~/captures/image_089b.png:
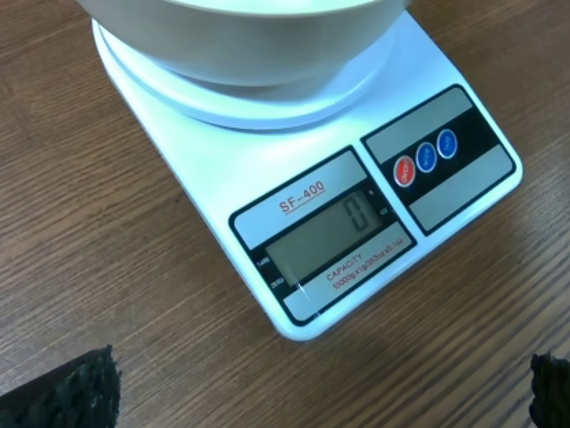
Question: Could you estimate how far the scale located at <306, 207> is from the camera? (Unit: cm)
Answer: The distance from the camera to the scale located at <306, 207> is 19.7 centimetres.

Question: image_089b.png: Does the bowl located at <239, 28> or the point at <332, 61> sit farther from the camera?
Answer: For the bowl located at <239, 28> versus the point at <332, 61>, the deeper object is the point at <332, 61>.

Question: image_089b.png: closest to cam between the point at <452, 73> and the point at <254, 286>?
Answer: Of the point at <452, 73> and the point at <254, 286>, the one in front from the camera's view is the point at <254, 286>.

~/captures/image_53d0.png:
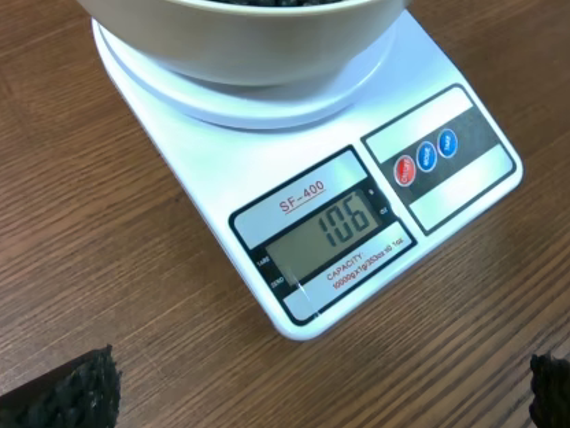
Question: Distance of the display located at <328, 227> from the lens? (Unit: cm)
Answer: Along the camera's viewing axis, the display located at <328, 227> is 19.6 centimetres out.

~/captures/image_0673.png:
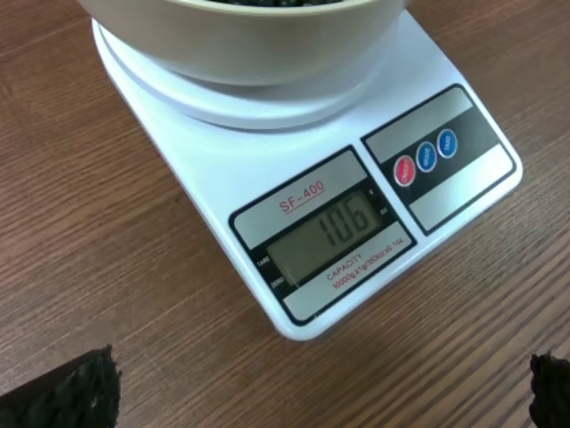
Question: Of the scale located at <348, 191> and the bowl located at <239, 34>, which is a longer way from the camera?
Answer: From the camera's viewpoint, the farther of the scale located at <348, 191> and the bowl located at <239, 34> is the scale.

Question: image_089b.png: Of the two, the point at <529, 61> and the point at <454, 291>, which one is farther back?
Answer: When the point at <529, 61> and the point at <454, 291> are compared by camera distance, the farther is the point at <529, 61>.

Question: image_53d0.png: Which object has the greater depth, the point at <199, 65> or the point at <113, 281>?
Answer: Out of the point at <199, 65> and the point at <113, 281>, the one further from the camera is the point at <113, 281>.

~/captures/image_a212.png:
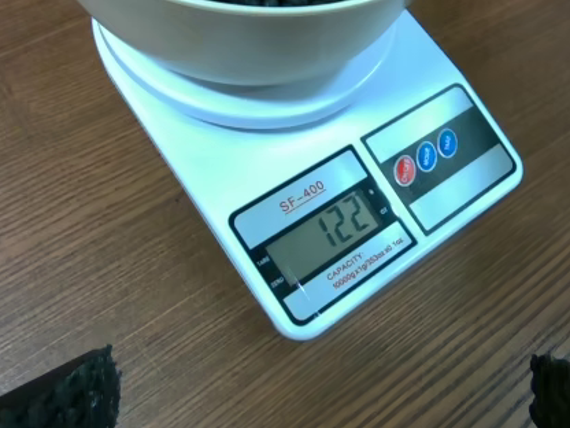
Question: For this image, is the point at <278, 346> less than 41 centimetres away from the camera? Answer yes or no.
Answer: yes

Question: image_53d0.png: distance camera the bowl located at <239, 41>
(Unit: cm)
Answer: In camera coordinates, the bowl located at <239, 41> has a depth of 13.9 centimetres.

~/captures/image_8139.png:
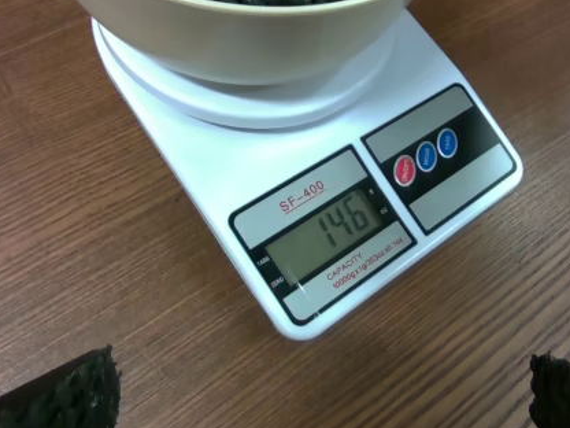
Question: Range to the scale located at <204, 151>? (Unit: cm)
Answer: The scale located at <204, 151> is at a depth of 19.9 centimetres.

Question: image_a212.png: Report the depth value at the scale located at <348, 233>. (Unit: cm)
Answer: The scale located at <348, 233> appears at a camera distance of 19.7 centimetres.

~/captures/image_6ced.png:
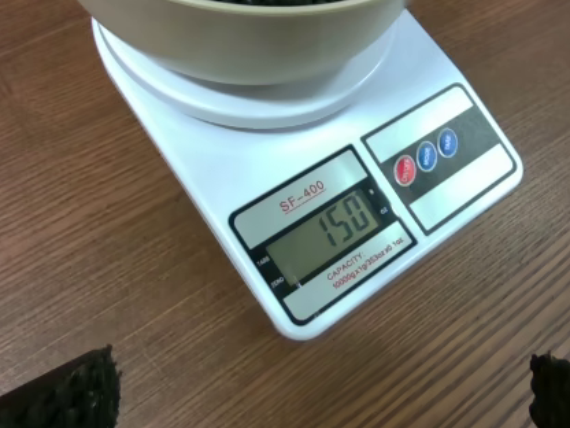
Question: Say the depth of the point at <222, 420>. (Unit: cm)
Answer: The point at <222, 420> sits 18.6 centimetres from the camera.

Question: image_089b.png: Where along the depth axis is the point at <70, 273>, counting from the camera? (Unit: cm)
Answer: Measured from the camera, the point at <70, 273> is 20.2 centimetres away.

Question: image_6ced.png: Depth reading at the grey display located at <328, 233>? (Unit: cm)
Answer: Judging by eye, the grey display located at <328, 233> is 19.6 centimetres from the camera.

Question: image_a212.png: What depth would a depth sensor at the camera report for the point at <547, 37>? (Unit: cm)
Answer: The point at <547, 37> has a depth from the camera of 27.5 centimetres.

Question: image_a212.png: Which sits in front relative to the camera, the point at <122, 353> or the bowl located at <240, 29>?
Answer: Between the point at <122, 353> and the bowl located at <240, 29>, the lens is nearest to the bowl located at <240, 29>.

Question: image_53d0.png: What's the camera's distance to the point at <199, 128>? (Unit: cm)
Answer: From the lens, the point at <199, 128> is about 20.1 centimetres away.

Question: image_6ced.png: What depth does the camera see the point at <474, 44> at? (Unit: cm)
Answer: Seen from the camera, the point at <474, 44> lies at a depth of 26.6 centimetres.

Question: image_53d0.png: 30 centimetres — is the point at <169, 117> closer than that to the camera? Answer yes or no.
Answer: yes

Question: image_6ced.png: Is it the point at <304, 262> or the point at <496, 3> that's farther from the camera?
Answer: Between the point at <304, 262> and the point at <496, 3>, the more distant from the lens is the point at <496, 3>.

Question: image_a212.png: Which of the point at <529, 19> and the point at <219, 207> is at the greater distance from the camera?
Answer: Comparing how far the point at <529, 19> and the point at <219, 207> are from the camera, the farther is the point at <529, 19>.

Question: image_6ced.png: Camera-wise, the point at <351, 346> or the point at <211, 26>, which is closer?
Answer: Between the point at <351, 346> and the point at <211, 26>, the one closer to the camera is the point at <211, 26>.

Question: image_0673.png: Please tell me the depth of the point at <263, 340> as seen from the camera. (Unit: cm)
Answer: From the lens, the point at <263, 340> is about 19.8 centimetres away.

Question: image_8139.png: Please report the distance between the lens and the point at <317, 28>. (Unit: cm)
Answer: From the lens, the point at <317, 28> is about 13.8 centimetres away.

